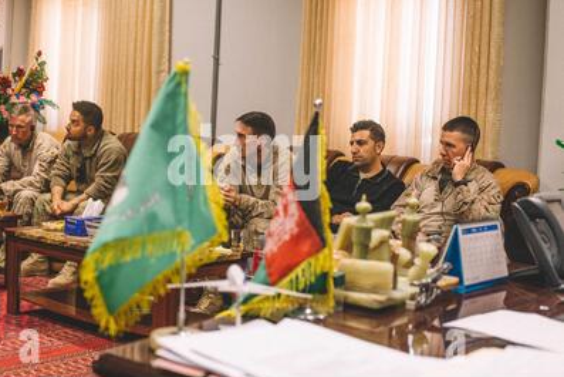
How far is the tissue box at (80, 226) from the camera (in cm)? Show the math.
Edges: (64, 223), (100, 223)
True size ≈ 17.8 cm
Size in the image = 100 − 64 = 36 px
Focal length ≈ 760 px
Depth = focal length × true size / size in the image = 760 × 17.8 / 36 = 375.8 cm
